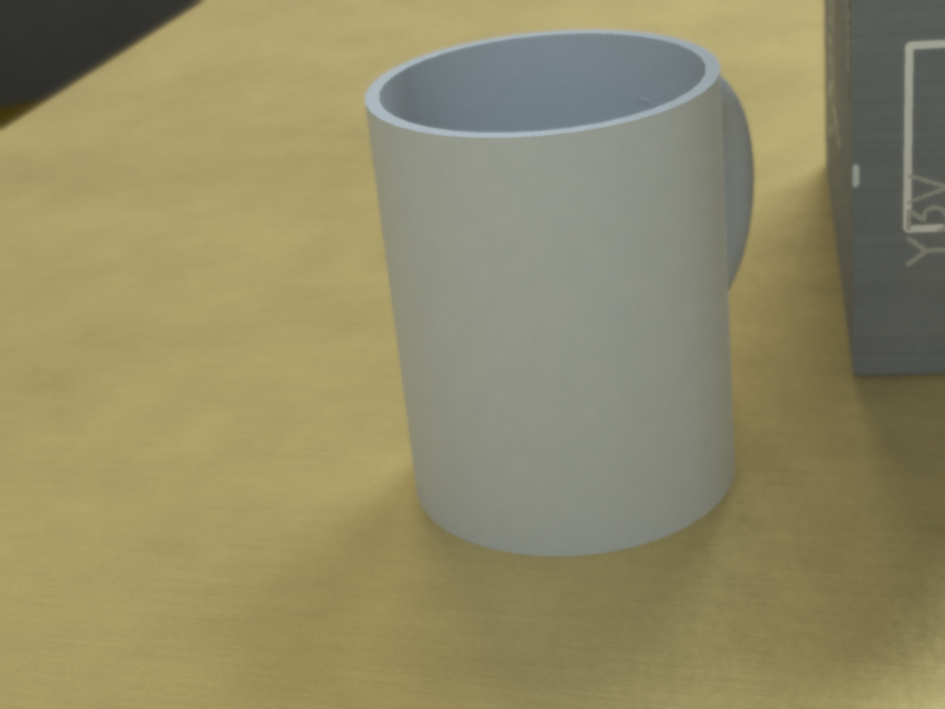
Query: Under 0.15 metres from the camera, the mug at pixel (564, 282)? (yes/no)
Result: No.
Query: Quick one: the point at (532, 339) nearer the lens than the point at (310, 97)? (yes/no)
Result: Yes.
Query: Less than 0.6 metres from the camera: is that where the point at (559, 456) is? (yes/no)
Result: Yes.
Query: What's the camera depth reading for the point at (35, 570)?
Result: 0.389 metres, roughly.
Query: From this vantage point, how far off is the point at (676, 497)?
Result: About 0.373 metres.
